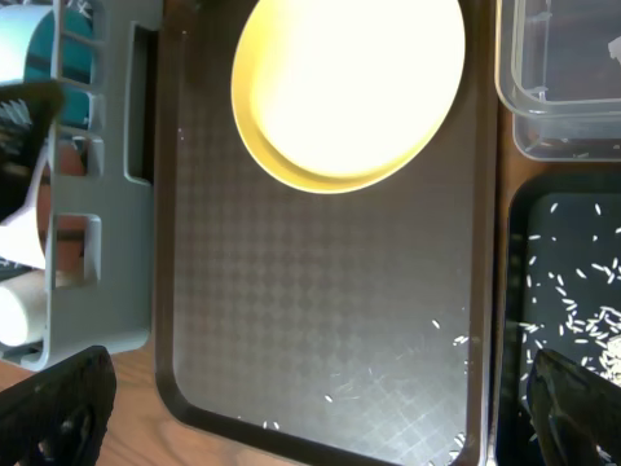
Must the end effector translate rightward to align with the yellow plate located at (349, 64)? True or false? True.
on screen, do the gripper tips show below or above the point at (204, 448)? Above.
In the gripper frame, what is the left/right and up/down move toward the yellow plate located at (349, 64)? 24 millimeters right, then 54 millimeters up.
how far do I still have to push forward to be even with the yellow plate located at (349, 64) 274 millimeters.
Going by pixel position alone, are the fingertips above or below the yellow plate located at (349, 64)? Below.
